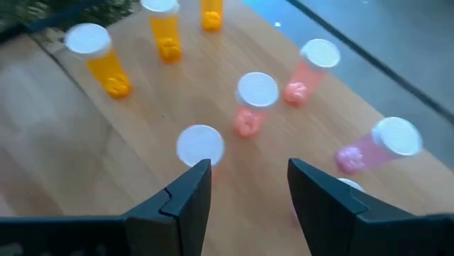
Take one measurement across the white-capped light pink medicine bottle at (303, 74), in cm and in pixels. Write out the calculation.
Physical size ~ 6.3 cm
Edge pixels: (284, 99), (330, 42)
Size in pixels = sqrt((330 - 284)**2 + (99 - 42)**2) = 73 px
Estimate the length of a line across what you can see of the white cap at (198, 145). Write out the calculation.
Physical size ~ 2.6 cm
Edge pixels: (176, 145), (223, 145)
Size in pixels = 223 - 176 = 47 px
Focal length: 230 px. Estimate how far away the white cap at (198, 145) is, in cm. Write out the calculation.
Distance from the camera = focal length * physical size / size in pixels = 230 * 2.6 / 47 = 12.7 cm
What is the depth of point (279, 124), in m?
0.21
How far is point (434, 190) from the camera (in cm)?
19.8
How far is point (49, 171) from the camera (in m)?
0.32
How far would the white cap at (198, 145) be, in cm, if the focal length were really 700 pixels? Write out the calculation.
Distance from the camera = focal length * physical size / size in pixels = 700 * 2.6 / 47 = 38.7 cm
